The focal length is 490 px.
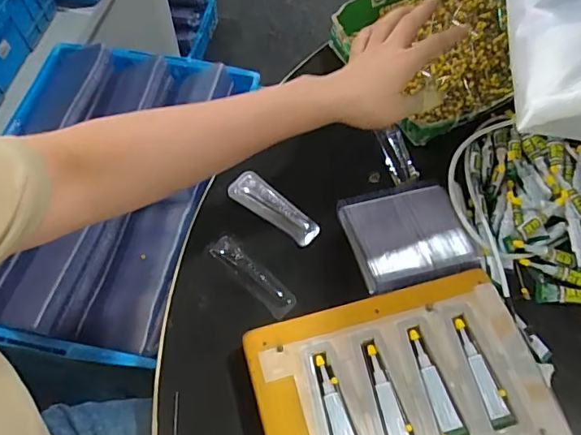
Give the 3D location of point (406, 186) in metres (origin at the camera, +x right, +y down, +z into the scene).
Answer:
(0.117, -0.032, 0.504)

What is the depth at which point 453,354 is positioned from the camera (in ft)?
1.35

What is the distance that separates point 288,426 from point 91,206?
8.68 inches

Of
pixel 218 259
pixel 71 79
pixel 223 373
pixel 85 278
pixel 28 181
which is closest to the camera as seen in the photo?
pixel 28 181

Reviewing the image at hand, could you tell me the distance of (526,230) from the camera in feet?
1.60

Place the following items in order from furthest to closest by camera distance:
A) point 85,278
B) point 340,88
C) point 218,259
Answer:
point 85,278 → point 218,259 → point 340,88

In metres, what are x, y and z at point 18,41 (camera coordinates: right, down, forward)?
(-0.438, -0.283, 0.776)

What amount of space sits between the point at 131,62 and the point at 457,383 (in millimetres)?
661

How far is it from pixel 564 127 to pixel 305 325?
0.25 metres

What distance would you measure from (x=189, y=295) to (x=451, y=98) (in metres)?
0.36

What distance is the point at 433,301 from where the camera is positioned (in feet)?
1.41

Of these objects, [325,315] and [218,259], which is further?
[218,259]

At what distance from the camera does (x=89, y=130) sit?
32.6cm

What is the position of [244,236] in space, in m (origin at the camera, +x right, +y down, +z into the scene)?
(-0.047, 0.019, 0.495)

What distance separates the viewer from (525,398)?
0.40 meters

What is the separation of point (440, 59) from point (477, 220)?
20.4 cm

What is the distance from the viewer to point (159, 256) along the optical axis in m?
0.63

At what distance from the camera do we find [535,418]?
0.39 metres

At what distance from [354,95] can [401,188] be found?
15.0 centimetres

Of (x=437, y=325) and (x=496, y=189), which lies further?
(x=496, y=189)

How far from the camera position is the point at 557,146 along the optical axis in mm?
543

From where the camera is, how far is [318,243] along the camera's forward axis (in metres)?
0.49

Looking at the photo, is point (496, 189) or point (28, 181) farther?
point (496, 189)
